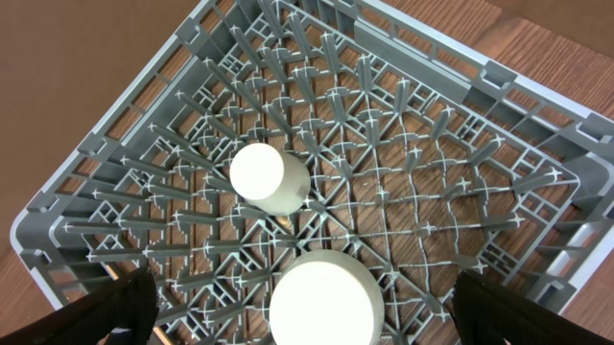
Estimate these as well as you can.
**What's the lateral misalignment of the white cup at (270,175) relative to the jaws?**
3.4 cm to the left

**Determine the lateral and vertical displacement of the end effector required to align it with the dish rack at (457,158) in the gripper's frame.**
18.0 cm to the right; 6.8 cm down

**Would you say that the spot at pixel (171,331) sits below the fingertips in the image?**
yes

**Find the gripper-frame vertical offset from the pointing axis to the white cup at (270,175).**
5.9 cm down

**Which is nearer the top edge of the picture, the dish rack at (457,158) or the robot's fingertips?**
the dish rack at (457,158)

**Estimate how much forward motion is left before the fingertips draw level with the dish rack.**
27.2 cm

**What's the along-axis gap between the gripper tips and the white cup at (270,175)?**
20.2 cm

